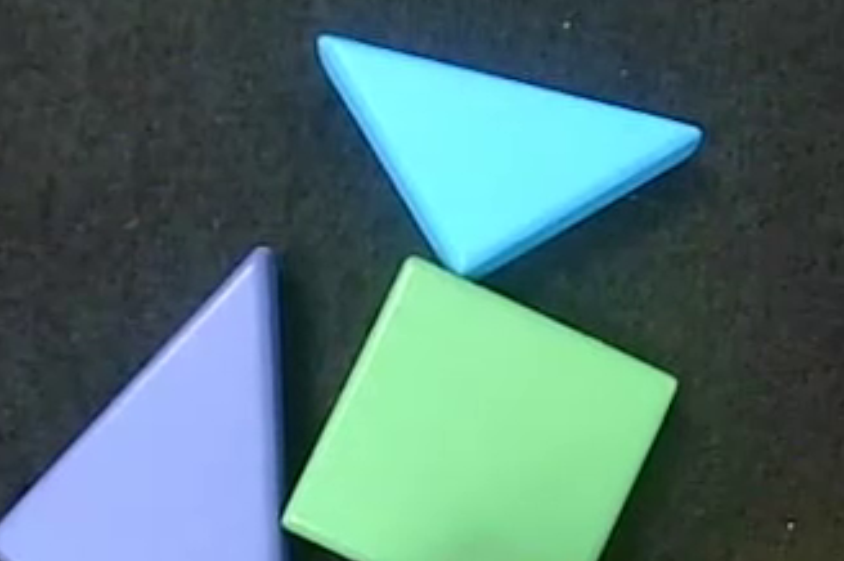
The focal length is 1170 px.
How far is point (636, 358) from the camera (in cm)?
13.4
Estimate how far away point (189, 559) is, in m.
0.132
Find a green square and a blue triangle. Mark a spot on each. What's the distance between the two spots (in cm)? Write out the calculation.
Green square: at (487, 436), depth: about 13.2 cm
Blue triangle: at (497, 163), depth: about 13.6 cm
Difference across the image: about 3.2 cm
Depth difference = 13.6 - 13.2 = 0.4 cm
Straight-line distance = sqrt(difference across the image^2 + depth difference^2) = sqrt(3.2^2 + 0.4^2) = 3.2 cm
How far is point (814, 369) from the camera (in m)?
0.142
